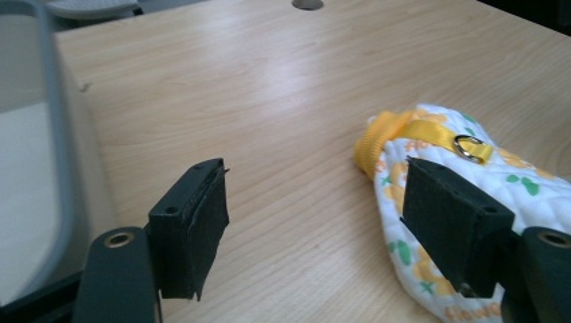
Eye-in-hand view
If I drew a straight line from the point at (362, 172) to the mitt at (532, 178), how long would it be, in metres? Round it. ~0.11 m
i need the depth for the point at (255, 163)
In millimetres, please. ~240 mm
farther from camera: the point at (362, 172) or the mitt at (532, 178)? the point at (362, 172)
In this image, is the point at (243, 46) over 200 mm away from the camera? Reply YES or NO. YES
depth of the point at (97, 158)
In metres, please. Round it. ~0.22 m
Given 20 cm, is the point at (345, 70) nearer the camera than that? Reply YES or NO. NO
